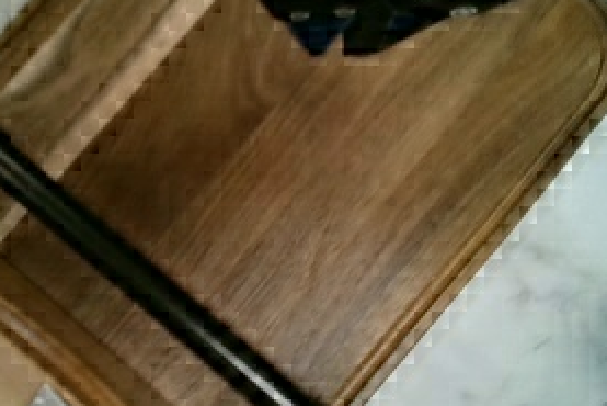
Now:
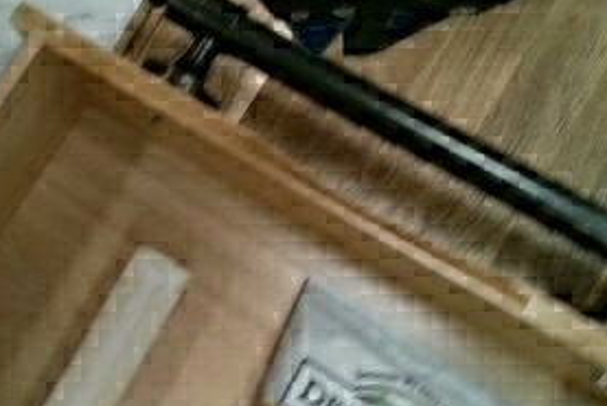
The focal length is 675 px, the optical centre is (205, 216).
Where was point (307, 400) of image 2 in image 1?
out of view
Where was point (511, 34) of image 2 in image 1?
[287, 176]
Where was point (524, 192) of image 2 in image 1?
[212, 354]
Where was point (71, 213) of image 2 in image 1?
out of view
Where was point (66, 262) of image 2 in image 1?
out of view
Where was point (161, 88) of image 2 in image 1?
out of view
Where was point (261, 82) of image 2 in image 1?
hidden
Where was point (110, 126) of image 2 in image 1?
out of view
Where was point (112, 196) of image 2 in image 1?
out of view
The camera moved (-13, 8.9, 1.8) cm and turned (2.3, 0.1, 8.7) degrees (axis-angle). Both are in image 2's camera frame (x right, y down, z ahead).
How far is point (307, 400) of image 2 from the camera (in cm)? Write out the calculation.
Match in image 1: out of view, so can't triangulate
Estimated depth: about 32.6 cm
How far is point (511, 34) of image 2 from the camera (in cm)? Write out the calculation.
Match in image 1: (287, 176)
Lens distortion: small
Corrected for the turn = (287, 176) rotated by (-2.3, -0.1, -8.7) degrees = (281, 191)
Shift in x = 281 - 511 = -230 px
Pixels from centre = 281 - 205 = 76 px
Depth = (focal length * move right - pixels from centre * move ahead) / shift = (675 * (-13) - 76 * 1.8) / (-230) = (-8775 - 136.8) / (-230) = -8911.8 / (-230) = 38.7 cm
